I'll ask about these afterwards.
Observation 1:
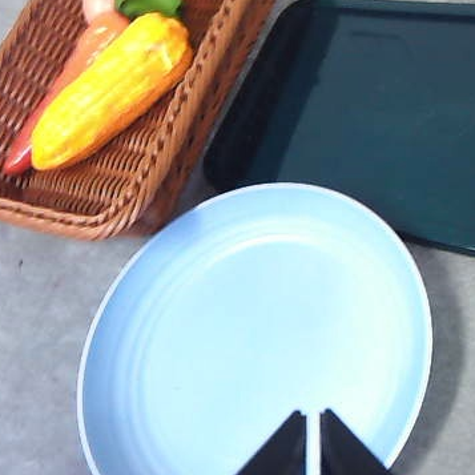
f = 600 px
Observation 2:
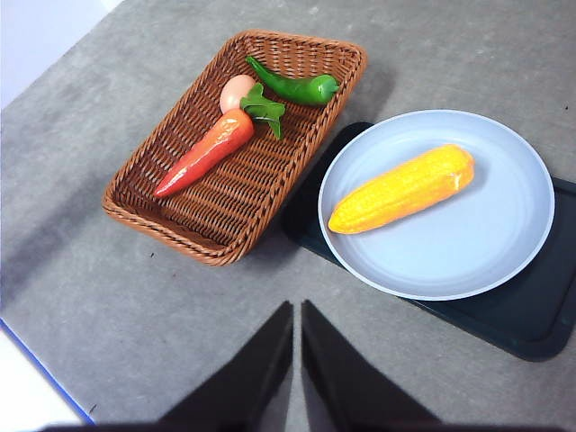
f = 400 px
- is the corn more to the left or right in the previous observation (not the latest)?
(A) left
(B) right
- A
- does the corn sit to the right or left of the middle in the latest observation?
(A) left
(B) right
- B
